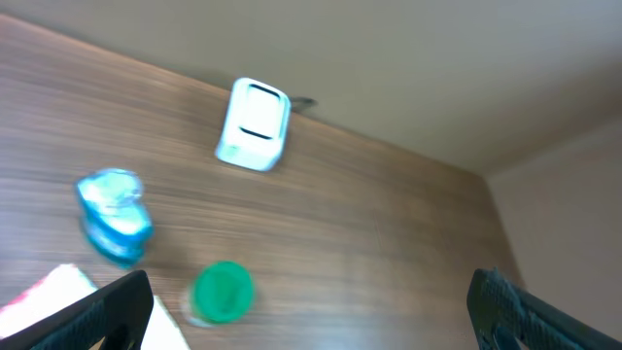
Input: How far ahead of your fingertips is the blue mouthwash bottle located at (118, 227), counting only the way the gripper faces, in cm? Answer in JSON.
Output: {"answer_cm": 15.6}
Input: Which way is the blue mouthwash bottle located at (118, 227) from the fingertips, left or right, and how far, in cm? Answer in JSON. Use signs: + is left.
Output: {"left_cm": 17.0}
